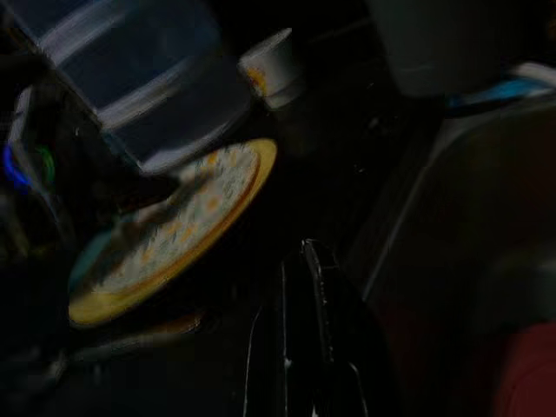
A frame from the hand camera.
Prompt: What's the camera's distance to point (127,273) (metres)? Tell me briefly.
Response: From where the picture was taken, point (127,273) is about 0.277 metres away.

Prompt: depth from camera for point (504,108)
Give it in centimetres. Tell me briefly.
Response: The distance between the lens and point (504,108) is 29.5 centimetres.

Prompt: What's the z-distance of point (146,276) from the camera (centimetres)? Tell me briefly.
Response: Relative to the camera, point (146,276) sits at a depth of 25.5 centimetres.

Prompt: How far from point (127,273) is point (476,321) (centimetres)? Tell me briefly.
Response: As the crow flies, point (476,321) to point (127,273) is 32.0 centimetres.

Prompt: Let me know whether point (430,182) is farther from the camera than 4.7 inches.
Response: yes

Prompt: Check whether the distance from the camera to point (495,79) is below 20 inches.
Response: yes

